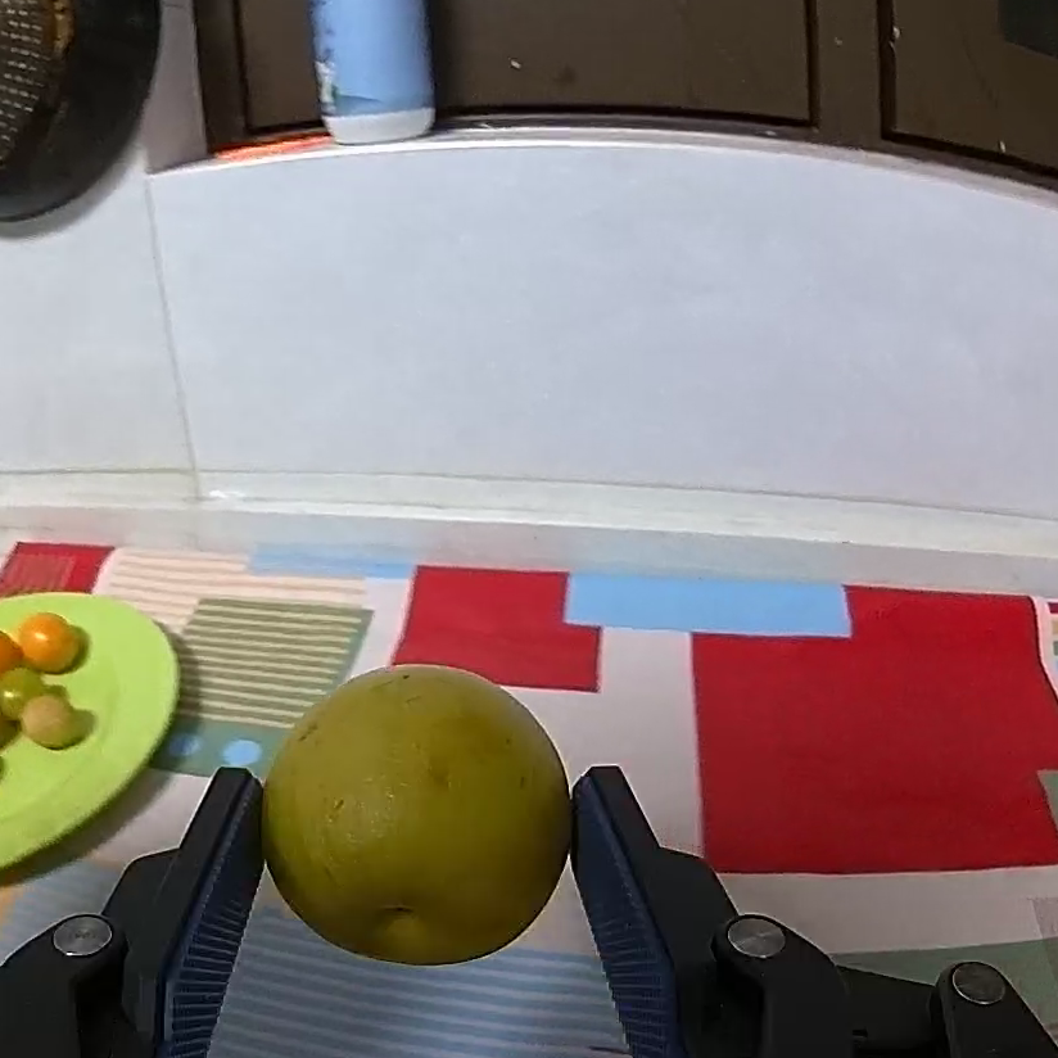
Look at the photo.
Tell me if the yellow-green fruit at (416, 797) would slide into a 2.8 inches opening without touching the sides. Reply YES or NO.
YES
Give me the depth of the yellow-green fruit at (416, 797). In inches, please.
about 4.0 inches
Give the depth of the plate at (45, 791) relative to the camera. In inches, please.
about 12.7 inches
